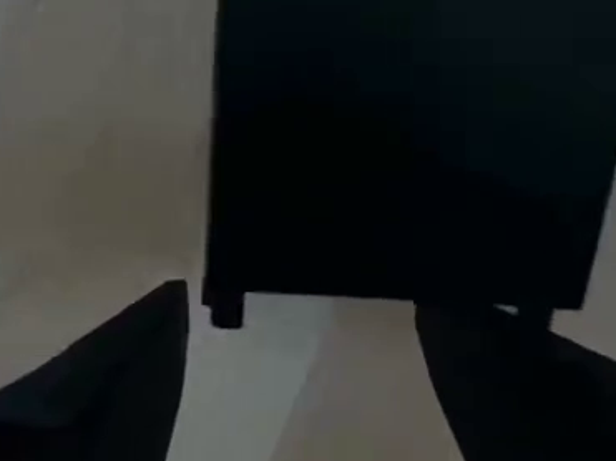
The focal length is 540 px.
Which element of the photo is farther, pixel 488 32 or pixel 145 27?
pixel 145 27

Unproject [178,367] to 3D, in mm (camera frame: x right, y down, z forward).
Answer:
(-23, 24, 95)

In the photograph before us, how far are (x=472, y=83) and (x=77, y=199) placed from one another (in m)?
0.085

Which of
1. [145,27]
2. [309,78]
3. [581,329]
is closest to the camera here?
[309,78]

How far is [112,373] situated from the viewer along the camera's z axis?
0.065 m

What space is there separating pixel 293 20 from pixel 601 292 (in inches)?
4.02

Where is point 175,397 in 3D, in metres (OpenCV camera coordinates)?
(-0.024, 0.029, 0.094)

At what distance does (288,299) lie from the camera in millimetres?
125

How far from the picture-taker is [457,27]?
0.064 metres

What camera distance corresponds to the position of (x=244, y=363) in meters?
0.128

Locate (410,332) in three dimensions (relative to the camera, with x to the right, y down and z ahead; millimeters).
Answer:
(24, 24, 130)

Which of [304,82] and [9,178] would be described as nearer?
[304,82]

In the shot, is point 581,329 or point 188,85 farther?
point 581,329

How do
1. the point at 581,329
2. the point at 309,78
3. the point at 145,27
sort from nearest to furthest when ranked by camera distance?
the point at 309,78 → the point at 145,27 → the point at 581,329

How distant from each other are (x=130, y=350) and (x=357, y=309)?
0.066 metres

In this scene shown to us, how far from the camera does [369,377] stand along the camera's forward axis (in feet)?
0.435

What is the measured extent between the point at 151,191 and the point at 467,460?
79mm

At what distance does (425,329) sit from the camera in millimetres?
105

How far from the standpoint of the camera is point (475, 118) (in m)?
0.068

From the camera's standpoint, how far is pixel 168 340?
0.286 feet

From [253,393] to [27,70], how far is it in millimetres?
88

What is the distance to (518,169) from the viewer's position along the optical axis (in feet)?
0.228
